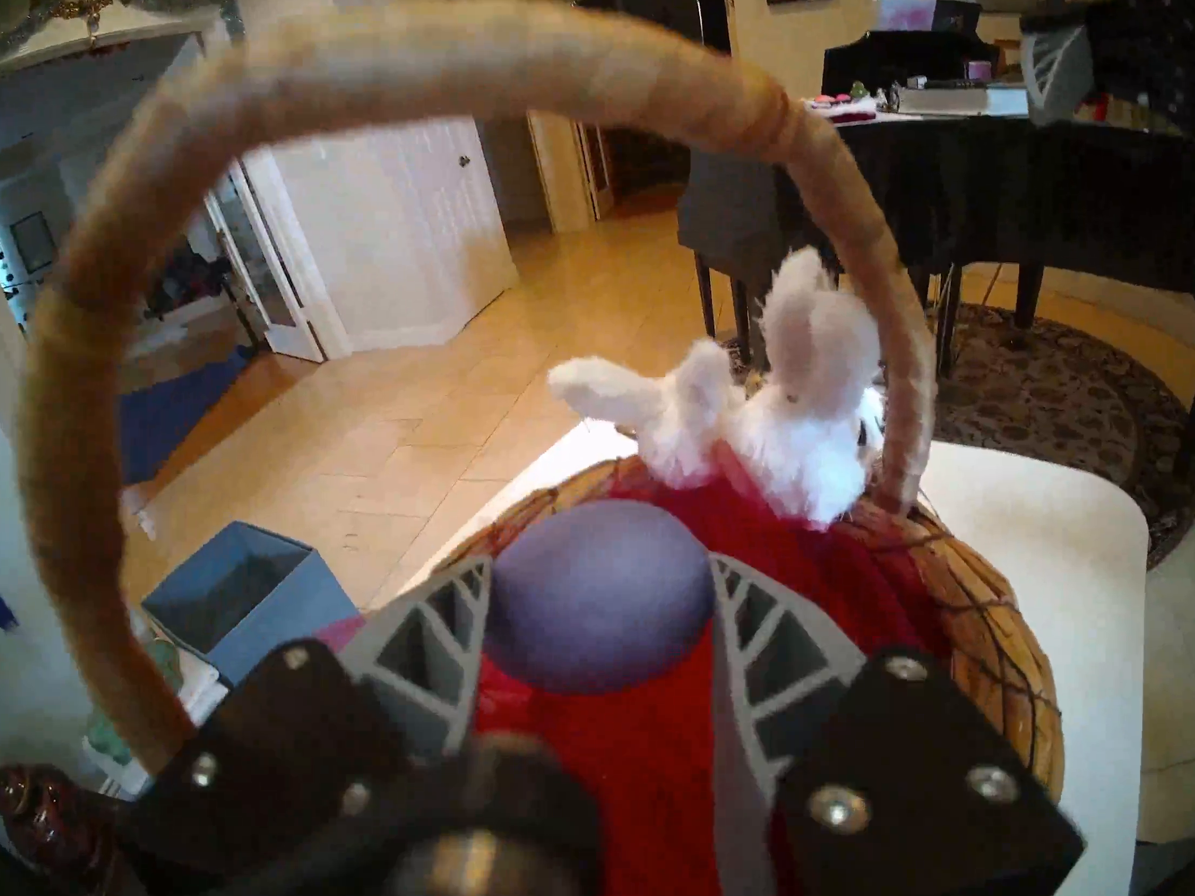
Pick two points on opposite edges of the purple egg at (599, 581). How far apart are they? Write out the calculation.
Real size ≈ 4.0 cm
Edge pixels: (597, 692), (601, 500)
Size in pixels = √((601 - 597)² + (692 - 500)²) = 192 px
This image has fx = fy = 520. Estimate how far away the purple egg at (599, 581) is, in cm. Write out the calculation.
Depth = focal length × real size / size in pixels = 520 × 4.0 / 192 = 10.8 cm
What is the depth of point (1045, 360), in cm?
175.9
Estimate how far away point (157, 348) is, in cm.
406.4
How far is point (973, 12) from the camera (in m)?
1.195
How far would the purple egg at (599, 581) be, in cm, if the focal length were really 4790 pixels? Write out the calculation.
Depth = focal length × real size / size in pixels = 4790 × 4.0 / 192 = 99.8 cm
